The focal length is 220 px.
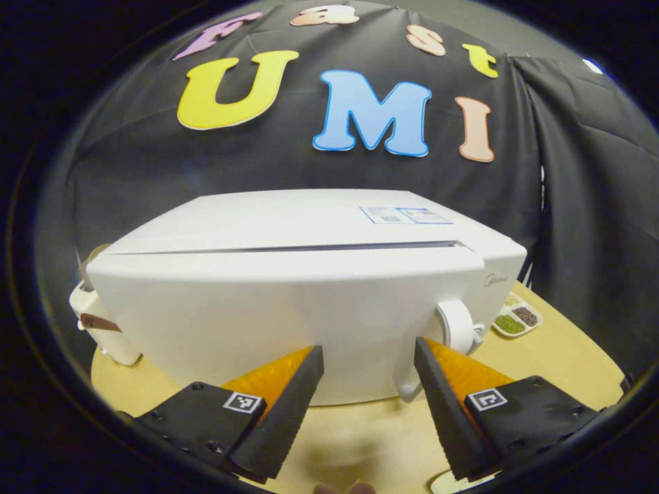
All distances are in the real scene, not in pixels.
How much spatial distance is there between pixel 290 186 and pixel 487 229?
51.3 cm

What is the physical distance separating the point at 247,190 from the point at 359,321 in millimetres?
538

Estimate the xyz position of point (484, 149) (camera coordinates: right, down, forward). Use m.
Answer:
(0.576, -0.439, 0.606)

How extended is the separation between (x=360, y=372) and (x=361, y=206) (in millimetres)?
208

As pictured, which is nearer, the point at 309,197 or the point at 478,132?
the point at 309,197

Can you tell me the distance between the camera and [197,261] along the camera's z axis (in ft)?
0.425

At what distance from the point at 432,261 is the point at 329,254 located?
0.220 ft

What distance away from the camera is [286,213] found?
8.87 inches

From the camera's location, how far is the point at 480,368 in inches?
3.11

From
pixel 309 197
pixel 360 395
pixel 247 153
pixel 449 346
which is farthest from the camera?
pixel 247 153

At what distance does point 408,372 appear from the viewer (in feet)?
0.597

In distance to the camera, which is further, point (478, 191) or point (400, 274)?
point (478, 191)

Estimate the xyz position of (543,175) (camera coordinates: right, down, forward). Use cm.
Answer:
(91.4, -37.6, 56.0)

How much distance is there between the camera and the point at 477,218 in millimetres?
697

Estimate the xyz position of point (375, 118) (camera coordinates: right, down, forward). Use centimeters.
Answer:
(11.7, -43.7, 53.7)

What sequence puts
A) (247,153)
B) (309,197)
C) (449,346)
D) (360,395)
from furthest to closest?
(247,153)
(309,197)
(360,395)
(449,346)

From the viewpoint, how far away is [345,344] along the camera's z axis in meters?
0.151

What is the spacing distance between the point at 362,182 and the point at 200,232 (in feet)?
1.745

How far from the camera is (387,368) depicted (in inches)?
6.82

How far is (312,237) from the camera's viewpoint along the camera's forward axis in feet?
0.526

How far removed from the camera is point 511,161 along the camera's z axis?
60.7cm

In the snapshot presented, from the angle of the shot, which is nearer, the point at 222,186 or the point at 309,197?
the point at 309,197

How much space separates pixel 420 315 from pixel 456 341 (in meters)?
0.035
